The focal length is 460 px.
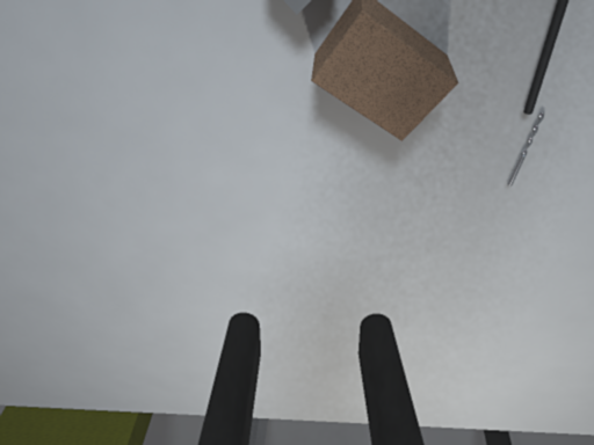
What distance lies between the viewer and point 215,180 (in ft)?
1.33

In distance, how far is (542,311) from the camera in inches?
19.20

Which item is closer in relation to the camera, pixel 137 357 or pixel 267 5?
pixel 267 5

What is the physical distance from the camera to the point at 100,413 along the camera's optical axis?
1885 millimetres

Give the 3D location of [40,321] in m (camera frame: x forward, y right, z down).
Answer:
(0.583, -0.328, 0.126)

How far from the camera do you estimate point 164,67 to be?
0.34 metres

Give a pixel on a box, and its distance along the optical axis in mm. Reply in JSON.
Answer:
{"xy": [383, 67], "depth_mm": 279}

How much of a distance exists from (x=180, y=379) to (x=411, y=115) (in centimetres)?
52.1

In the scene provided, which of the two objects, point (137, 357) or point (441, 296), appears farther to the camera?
point (137, 357)

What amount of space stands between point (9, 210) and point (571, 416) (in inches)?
29.23

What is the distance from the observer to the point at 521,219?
1.334 ft

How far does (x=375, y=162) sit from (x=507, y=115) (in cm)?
10.4

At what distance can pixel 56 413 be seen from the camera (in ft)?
6.23

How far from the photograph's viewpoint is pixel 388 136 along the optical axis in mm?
362

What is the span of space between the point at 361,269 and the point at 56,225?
1.025 ft

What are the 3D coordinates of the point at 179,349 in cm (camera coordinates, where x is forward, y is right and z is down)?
(60.0, -15.5, 16.7)

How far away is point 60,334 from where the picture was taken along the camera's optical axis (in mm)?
599

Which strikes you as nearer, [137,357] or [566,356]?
[566,356]
